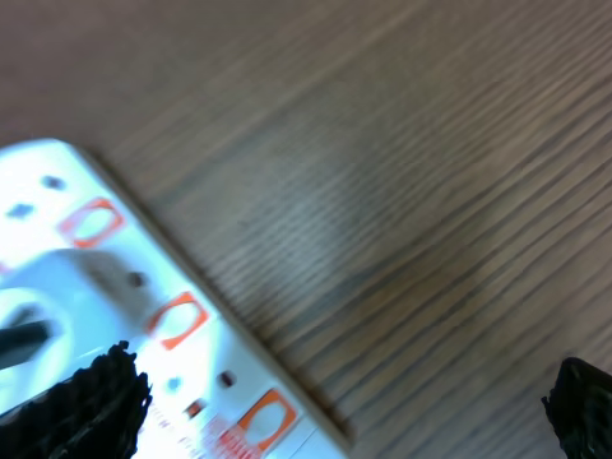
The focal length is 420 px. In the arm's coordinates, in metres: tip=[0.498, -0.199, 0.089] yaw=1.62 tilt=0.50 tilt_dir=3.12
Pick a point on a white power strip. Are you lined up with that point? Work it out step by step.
White power strip: pixel (55, 236)
Going straight down, the gripper lands at: (348, 318)
Offset right in the image ≈ -0.119 m
Offset up in the image ≈ 0.036 m
Image right, in the arm's axes = (cos(yaw), sin(yaw)) = (cos(1.62), sin(1.62)) = (-0.049, 0.999)
Image up, in the arm's axes = (-sin(yaw), cos(yaw)) = (-0.999, -0.049)
Move = offset right × image right + offset up × image up = -0.119 × (-0.049, 0.999) + 0.036 × (-0.999, -0.049) = (-0.030, -0.121) m
New position = tip + move = (0.498, -0.199) + (-0.030, -0.121) = (0.468, -0.320) m
Distance to move = √((-0.030)² + (-0.121)²) = 0.125 m
Lined up (within 0.02 m)? 0.125 ≥ 0.02, so no
